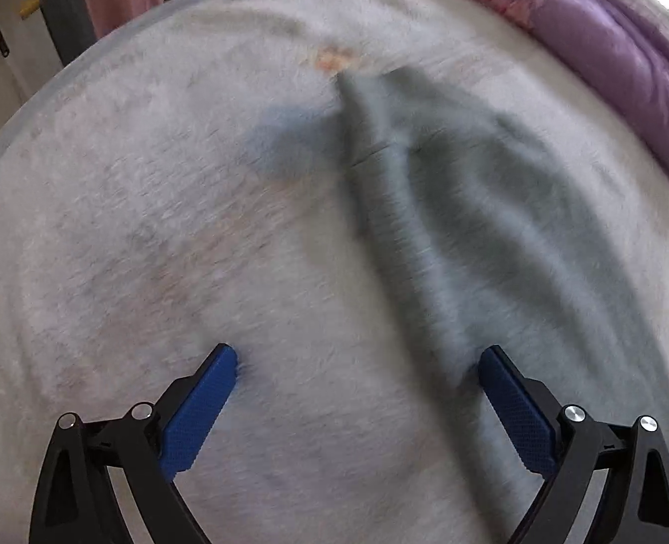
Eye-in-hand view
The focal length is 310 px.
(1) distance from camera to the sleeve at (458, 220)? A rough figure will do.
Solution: approximately 11 cm
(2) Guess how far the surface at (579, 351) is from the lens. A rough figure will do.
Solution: approximately 10 cm
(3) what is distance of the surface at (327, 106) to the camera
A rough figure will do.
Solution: approximately 13 cm
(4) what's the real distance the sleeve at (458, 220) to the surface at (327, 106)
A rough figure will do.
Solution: approximately 8 cm
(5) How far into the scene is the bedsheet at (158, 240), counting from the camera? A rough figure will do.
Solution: approximately 10 cm
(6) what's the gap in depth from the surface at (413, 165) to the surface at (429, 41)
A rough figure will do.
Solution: approximately 5 cm
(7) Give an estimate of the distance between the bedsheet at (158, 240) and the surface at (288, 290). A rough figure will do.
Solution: approximately 5 cm
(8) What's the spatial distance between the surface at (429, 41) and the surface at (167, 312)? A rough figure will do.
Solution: approximately 22 cm
